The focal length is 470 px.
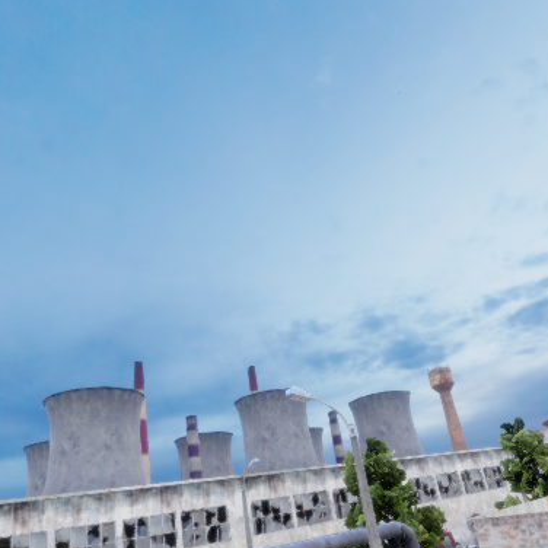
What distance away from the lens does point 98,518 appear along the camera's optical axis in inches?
1166

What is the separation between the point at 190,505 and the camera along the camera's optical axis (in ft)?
107

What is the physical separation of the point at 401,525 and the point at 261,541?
64.8 feet

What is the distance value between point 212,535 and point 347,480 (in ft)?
136

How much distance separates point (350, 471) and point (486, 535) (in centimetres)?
683

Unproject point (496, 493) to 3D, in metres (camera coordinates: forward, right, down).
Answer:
(48.88, 25.70, 25.36)

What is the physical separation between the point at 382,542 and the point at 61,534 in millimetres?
34618

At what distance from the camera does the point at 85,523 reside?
29100mm

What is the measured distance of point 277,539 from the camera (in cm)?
3437

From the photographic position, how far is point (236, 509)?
3414 cm

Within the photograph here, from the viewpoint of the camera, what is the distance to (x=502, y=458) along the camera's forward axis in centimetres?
5223

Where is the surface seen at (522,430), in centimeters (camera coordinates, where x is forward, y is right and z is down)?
(2860, 1651, 1045)

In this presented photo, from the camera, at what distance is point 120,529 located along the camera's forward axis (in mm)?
29814

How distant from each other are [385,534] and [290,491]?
21.3 metres

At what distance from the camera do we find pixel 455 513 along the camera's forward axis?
4450 centimetres

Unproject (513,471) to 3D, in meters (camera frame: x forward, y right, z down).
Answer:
(27.79, 15.67, 12.92)

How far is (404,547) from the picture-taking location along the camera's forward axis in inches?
779
